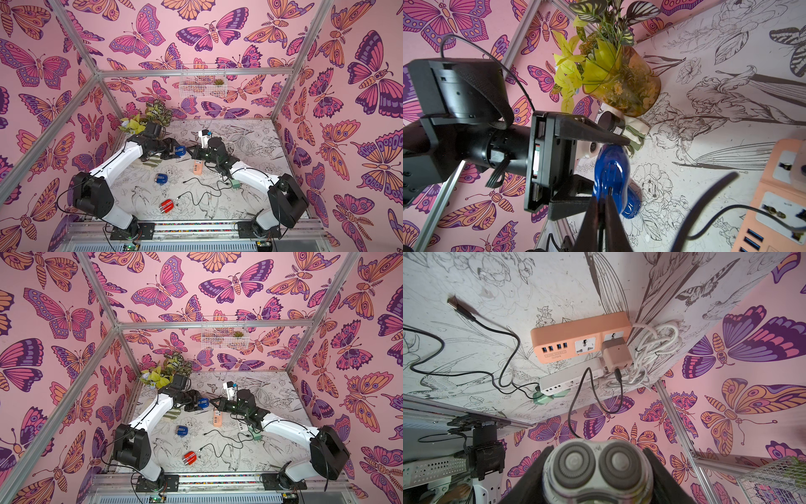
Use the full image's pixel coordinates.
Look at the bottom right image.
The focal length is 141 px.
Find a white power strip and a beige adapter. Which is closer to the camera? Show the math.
White power strip: pixel (573, 382), depth ≈ 35.0 cm
Beige adapter: pixel (615, 356), depth ≈ 23.1 cm
Comparison: 23.1 < 35.0
Answer: beige adapter
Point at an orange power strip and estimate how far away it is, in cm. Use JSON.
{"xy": [577, 339], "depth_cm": 21.6}
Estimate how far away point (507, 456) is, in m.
0.705
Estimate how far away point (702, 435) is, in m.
0.620
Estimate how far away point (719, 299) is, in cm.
29.9
